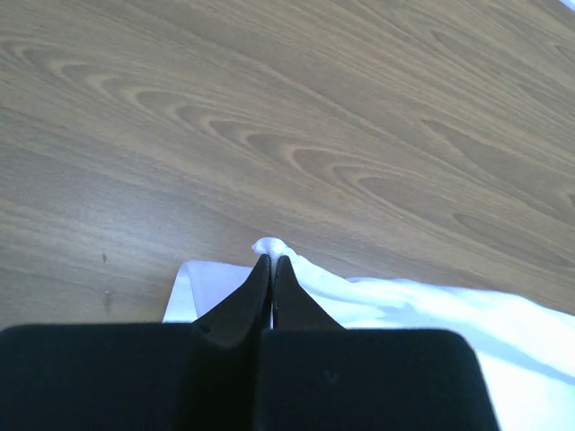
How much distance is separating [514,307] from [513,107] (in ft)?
0.65

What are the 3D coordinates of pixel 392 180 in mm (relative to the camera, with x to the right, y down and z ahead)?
(83, -32, 286)

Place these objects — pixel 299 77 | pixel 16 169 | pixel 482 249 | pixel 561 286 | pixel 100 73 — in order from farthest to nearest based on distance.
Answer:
pixel 561 286, pixel 482 249, pixel 299 77, pixel 100 73, pixel 16 169

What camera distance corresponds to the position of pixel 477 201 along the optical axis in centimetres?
31.4

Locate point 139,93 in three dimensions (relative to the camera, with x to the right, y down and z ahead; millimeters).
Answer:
(-99, -83, 230)

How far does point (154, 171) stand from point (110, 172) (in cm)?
2.6

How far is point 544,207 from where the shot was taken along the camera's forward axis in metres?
0.34

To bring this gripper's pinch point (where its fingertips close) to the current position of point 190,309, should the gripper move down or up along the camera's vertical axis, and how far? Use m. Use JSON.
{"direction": "down", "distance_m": 0.037}

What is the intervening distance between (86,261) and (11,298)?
4.0 centimetres

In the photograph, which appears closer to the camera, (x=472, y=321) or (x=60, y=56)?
(x=60, y=56)

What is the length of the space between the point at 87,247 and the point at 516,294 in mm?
343

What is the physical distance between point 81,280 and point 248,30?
0.21 metres

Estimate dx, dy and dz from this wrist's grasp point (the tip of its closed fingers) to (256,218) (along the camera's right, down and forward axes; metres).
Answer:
(-0.017, -0.020, 0.094)

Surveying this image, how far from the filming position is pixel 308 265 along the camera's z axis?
248 millimetres

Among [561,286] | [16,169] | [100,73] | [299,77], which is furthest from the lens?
[561,286]

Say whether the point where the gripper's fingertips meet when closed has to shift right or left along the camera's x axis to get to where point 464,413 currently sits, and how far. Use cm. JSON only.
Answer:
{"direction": "right", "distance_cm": 2.1}

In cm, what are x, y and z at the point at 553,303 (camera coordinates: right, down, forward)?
(24.7, 7.9, 32.6)

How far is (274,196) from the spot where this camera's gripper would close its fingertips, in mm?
107

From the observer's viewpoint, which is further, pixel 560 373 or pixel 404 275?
pixel 560 373

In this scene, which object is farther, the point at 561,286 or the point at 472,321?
the point at 561,286

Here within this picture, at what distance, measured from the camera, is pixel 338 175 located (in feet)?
0.89

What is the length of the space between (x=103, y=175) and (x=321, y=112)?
16.1cm

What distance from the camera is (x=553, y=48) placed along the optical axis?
38.7 centimetres

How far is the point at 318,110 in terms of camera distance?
0.27 meters

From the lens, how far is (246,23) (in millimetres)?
264

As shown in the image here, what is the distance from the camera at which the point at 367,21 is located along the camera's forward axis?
0.30m

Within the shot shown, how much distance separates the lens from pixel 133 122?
226 mm
